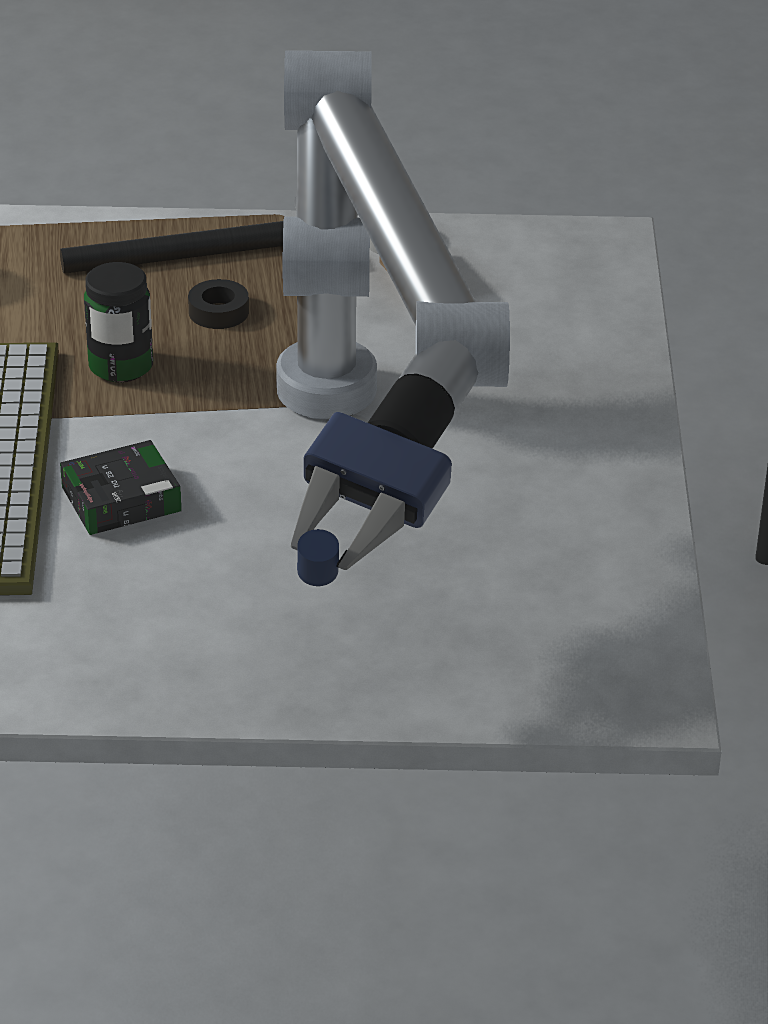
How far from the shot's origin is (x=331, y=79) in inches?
88.79

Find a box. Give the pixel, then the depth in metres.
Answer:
(120, 487), 2.226 metres

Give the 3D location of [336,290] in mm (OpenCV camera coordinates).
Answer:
(-42, -196, 2283)

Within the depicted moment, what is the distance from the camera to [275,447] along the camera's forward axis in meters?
2.324

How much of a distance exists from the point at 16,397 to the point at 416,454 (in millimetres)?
473

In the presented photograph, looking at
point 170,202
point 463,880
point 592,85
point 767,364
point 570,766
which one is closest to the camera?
point 570,766

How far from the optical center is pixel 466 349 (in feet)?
6.954

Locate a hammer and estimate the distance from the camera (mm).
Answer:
(174, 246), 2549 mm

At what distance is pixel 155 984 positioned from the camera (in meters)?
2.956

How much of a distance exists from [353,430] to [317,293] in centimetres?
26.4

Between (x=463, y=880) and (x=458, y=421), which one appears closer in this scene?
(x=458, y=421)

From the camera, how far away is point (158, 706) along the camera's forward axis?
2050 millimetres

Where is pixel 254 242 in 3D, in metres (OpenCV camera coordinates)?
(-0.129, -0.269, 2.567)

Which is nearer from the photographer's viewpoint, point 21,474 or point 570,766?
point 570,766

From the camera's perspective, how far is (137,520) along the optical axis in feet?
7.323

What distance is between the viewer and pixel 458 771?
3240 millimetres

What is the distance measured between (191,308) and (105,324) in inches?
5.56

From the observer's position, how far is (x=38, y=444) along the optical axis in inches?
90.48

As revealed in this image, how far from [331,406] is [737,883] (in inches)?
40.92
